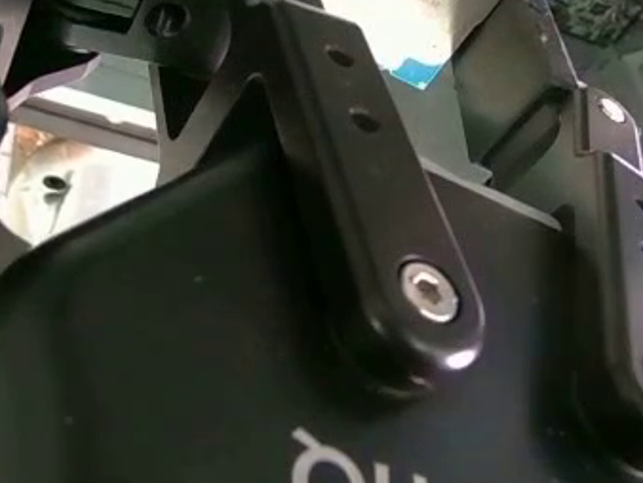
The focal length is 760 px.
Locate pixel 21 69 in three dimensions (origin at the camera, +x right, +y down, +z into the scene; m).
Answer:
(-0.040, -0.023, 0.098)

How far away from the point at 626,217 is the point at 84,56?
0.073 meters

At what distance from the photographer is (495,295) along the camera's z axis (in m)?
0.074

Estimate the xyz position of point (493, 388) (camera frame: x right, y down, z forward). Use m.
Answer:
(0.015, 0.013, 0.067)

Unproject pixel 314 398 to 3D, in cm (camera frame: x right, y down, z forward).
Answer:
(-0.1, 1.2, 5.8)

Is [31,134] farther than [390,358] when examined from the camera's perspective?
Yes

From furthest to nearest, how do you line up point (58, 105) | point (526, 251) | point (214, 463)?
1. point (58, 105)
2. point (526, 251)
3. point (214, 463)

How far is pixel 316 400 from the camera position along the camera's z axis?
58mm

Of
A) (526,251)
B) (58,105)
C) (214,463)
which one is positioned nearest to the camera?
(214,463)

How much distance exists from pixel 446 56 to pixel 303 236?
82 mm

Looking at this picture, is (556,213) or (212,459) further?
(556,213)

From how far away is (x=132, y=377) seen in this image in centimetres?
5.2

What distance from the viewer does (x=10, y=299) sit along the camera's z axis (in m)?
0.055

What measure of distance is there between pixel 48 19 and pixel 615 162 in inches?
2.94

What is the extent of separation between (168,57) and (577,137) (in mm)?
57

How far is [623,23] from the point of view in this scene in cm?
36.0

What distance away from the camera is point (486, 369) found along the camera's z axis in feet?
0.221

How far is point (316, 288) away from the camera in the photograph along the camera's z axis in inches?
2.53

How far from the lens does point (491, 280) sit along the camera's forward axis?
0.076m

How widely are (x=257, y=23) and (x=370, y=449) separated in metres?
0.048

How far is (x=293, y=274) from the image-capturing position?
0.211 feet

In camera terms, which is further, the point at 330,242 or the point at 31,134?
the point at 31,134
